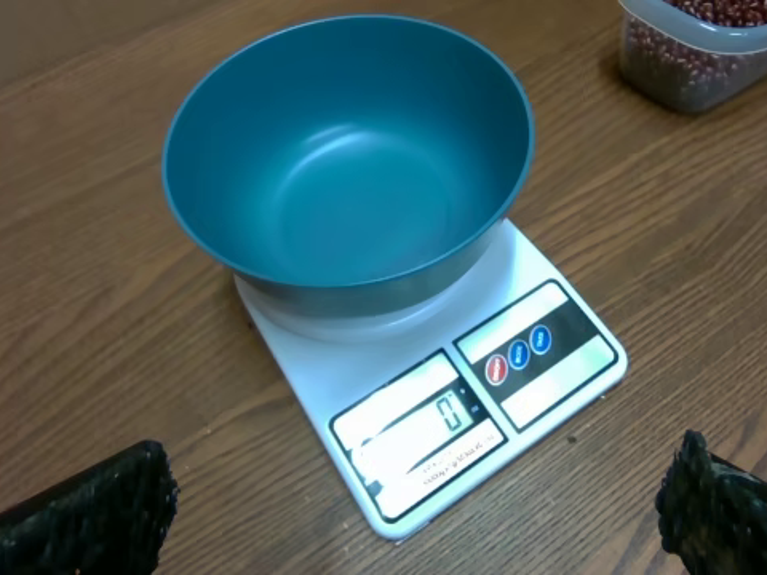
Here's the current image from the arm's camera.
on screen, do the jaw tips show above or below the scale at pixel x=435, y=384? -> The jaw tips appear below the scale at pixel x=435, y=384 in the photo.
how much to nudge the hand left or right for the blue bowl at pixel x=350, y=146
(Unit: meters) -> Should be 0.047 m left.
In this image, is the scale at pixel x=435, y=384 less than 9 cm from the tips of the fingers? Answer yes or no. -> No.
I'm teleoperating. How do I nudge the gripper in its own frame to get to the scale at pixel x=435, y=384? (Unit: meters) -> Move 0.004 m right, 0.083 m down and 0.140 m forward.
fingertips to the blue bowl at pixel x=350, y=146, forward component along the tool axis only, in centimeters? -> Close to 24.7 cm.
